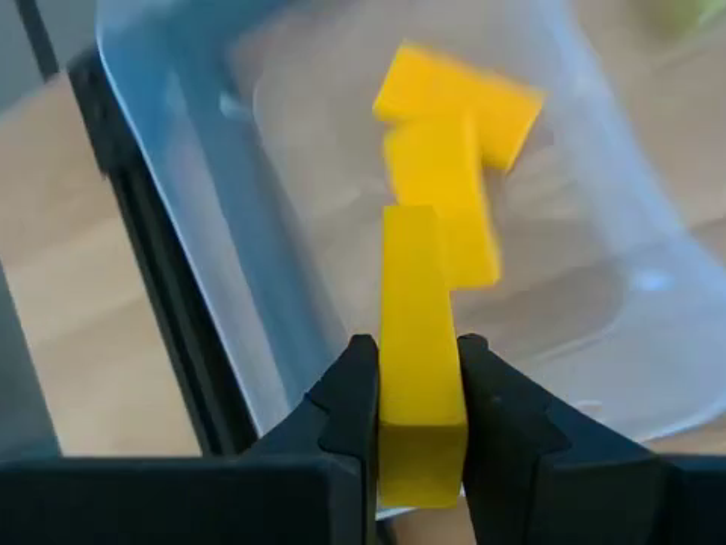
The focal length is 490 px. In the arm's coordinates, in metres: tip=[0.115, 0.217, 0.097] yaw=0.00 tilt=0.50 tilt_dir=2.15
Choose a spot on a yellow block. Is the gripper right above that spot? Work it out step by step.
Yellow block: pixel (436, 85)
Spot straight below the gripper: (409, 363)
Gap right in the image ~ -0.005 m (measured in the arm's xy plane; from this camera angle, the point appears right of the landing spot)
Gap up in the image ~ 0.099 m
Image right, in the arm's axes = (cos(yaw), sin(yaw)) = (cos(0.00), sin(0.00)) = (1.000, 0.000)
Image up, in the arm's axes = (-sin(yaw), cos(yaw)) = (0.000, 1.000)
Move = gap right * image right + gap up * image up = -0.005 * (1.000, 0.000) + 0.099 * (0.000, 1.000) = (-0.005, 0.099) m
Target = tip + move = (0.115, 0.217) + (-0.005, 0.099) = (0.110, 0.316) m
Distance to move = sqrt((-0.005)**2 + 0.099**2) = 0.099 m
Lined up (within 0.02 m)? 0.099 >= 0.02, so no
